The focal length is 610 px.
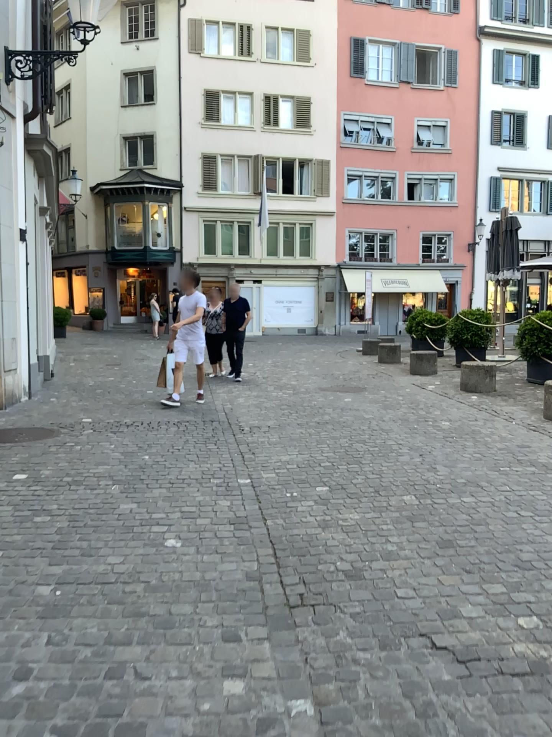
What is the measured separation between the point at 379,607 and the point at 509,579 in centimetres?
67

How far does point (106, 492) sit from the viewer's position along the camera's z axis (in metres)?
4.05

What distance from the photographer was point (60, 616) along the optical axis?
2496 mm

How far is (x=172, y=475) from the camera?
4461 mm

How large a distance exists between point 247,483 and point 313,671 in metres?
2.18

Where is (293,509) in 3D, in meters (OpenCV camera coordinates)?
(0.11, 0.92, 3.79)

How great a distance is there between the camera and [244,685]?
2078 millimetres

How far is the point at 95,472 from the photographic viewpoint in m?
4.47

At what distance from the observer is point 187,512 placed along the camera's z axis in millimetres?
3730

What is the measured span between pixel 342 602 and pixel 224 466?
7.16 ft

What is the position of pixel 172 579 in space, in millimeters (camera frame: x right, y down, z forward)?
(-476, 1014, 2857)

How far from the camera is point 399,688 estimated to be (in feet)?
6.76

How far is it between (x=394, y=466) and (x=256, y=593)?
2210 mm

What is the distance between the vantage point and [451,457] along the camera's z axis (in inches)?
193

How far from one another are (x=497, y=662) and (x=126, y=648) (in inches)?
53.0

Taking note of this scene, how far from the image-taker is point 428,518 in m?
3.60

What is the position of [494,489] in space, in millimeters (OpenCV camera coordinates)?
(1475, 865, 4125)
